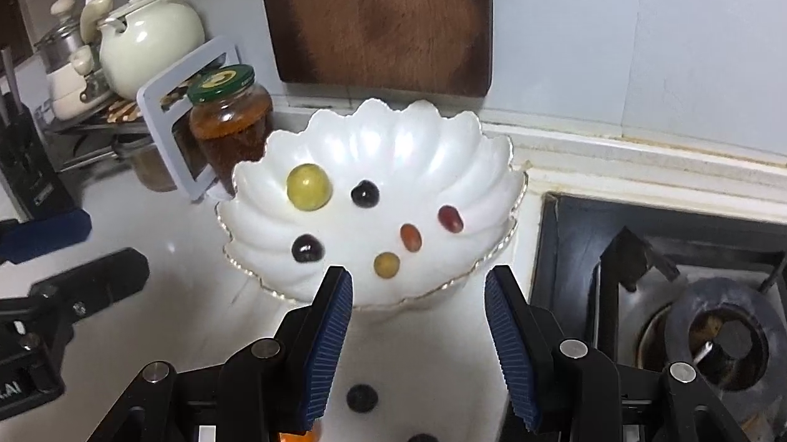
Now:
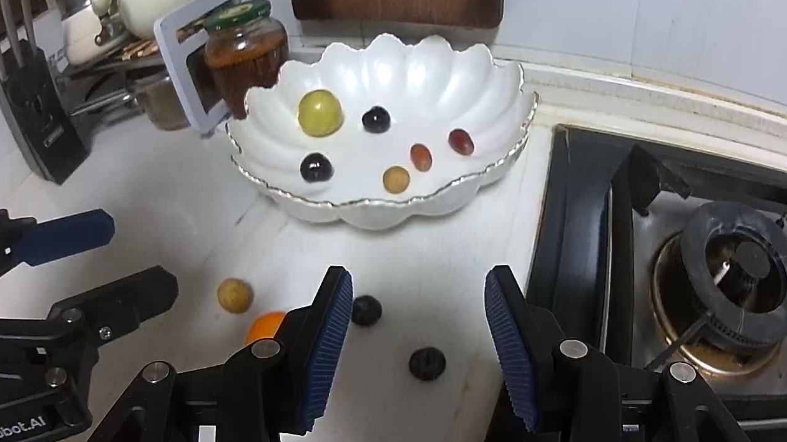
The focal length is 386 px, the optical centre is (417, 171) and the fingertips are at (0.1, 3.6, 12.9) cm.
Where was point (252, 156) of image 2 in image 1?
[243, 239]
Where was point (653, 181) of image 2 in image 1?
[640, 262]
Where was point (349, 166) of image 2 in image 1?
[339, 246]
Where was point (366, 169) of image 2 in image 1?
[356, 250]
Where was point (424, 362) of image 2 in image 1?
out of view
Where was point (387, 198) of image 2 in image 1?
[379, 285]
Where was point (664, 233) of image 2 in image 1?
[652, 308]
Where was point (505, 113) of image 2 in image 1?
[493, 188]
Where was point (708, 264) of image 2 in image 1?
[690, 345]
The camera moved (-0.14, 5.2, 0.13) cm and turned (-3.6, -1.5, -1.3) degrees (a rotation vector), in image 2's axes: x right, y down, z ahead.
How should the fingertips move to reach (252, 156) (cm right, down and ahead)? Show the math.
In image 1: (243, 239)
Lens distortion: too large to triangulate
Depth by eye ≈ 32.3 cm
Right of the camera ≈ -14.8 cm
Down from the camera ≈ -1.4 cm
From the fingertips = (right, down, depth) - fingertips = (-14.8, -1.4, 32.3) - (0.1, 3.6, 12.9) = (-14.9, -5.0, 19.4) cm
Between the fingers? no
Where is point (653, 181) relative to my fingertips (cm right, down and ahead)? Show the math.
In image 1: (640, 262)
Lens distortion: too large to triangulate
Depth by eye ≈ 25.8 cm
Right of the camera ≈ 18.2 cm
Down from the camera ≈ 0.8 cm
From the fingertips = (right, down, depth) - fingertips = (18.2, 0.8, 25.8) - (0.1, 3.6, 12.9) = (18.1, -2.8, 12.9) cm
Between the fingers? no
